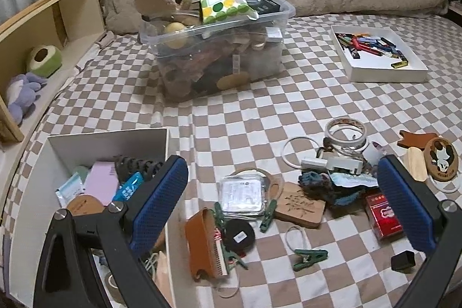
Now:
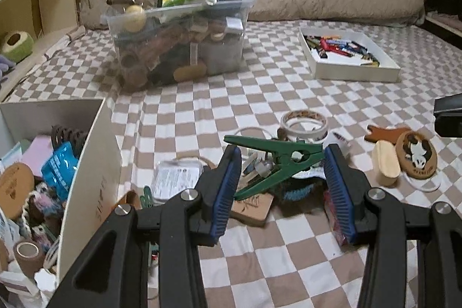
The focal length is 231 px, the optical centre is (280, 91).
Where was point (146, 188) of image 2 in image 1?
[217, 204]
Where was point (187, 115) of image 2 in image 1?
[238, 126]
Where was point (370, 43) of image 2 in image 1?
[398, 40]
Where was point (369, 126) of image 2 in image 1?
[401, 131]
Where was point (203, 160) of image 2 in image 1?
[261, 172]
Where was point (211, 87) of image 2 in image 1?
[255, 95]
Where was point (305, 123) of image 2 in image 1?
[346, 130]
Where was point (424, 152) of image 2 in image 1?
[447, 157]
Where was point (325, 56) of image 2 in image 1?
[357, 56]
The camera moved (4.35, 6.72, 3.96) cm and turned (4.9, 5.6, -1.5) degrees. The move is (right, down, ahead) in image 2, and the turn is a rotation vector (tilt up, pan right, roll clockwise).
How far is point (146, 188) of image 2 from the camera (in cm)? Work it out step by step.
Same point in image 1: (217, 204)
Lens distortion: too large to triangulate
Depth by eye: about 24.4 cm
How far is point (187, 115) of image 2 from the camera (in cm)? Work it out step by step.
Same point in image 1: (238, 126)
Lens distortion: too large to triangulate
Depth by eye: about 43.3 cm
